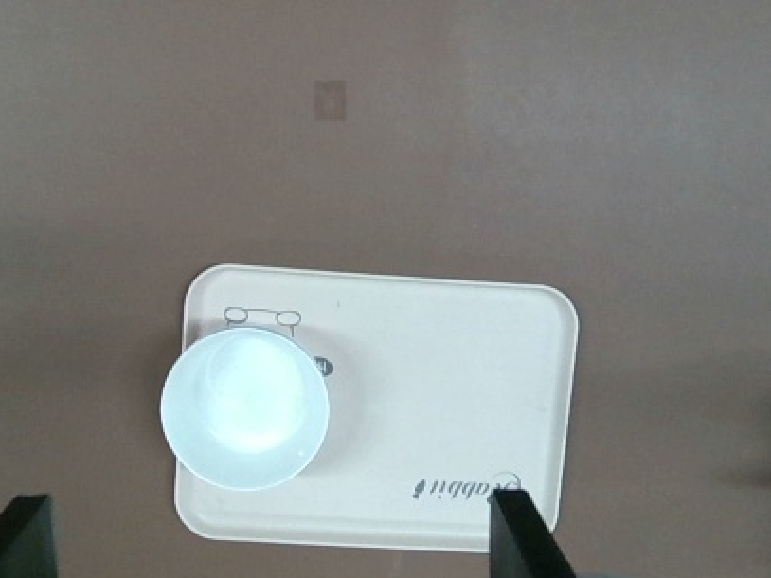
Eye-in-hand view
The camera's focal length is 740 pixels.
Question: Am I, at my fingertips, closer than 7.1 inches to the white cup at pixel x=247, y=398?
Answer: No.

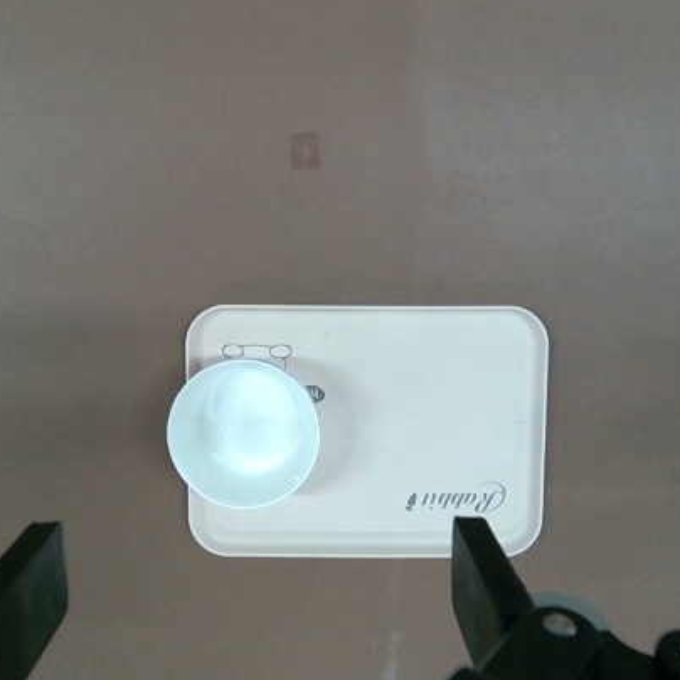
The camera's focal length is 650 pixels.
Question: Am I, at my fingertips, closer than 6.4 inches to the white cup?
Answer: No.

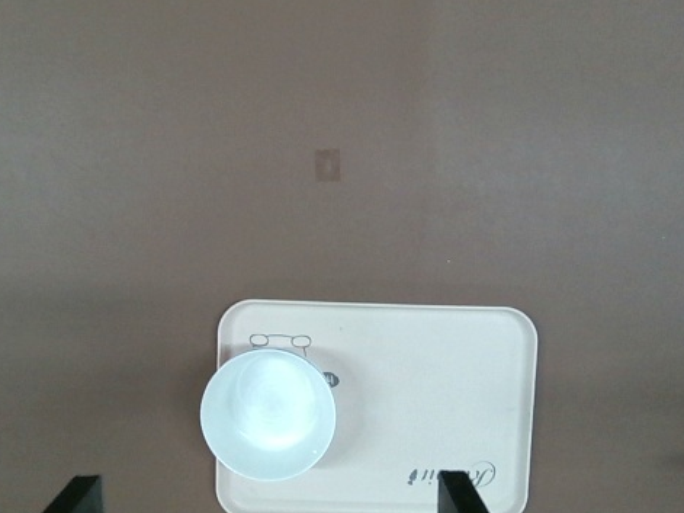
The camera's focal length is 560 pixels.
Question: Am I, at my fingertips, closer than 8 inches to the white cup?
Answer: No.

